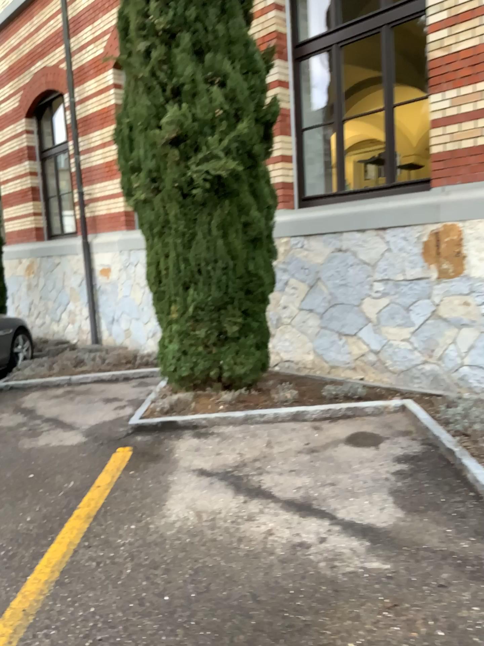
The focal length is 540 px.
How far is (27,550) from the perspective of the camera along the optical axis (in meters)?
2.80

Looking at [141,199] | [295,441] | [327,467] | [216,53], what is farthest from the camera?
[141,199]

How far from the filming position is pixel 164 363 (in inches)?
193

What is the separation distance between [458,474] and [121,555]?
197 centimetres

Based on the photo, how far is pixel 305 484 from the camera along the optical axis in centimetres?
326

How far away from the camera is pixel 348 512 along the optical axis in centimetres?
288

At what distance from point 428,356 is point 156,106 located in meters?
3.18

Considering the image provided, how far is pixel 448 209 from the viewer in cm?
454

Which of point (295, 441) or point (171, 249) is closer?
point (295, 441)

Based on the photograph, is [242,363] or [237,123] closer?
[237,123]

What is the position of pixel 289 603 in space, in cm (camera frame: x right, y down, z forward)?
(20, 115, 217)

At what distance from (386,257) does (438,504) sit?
261cm

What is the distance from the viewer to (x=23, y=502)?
11.1 ft

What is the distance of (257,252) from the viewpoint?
479 centimetres

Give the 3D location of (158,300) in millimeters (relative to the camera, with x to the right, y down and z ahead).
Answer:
(-742, -141, 4883)

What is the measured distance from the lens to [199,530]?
2.83 m

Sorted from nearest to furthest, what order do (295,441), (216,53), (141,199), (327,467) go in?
(327,467) → (295,441) → (216,53) → (141,199)

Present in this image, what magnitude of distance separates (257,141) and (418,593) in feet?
11.9

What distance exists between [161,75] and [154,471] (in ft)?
10.2

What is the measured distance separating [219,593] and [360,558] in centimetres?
66

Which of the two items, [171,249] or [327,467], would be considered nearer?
[327,467]

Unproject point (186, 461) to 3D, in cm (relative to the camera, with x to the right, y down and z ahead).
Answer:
(-38, 103, 380)

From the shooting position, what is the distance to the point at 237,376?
4.86m
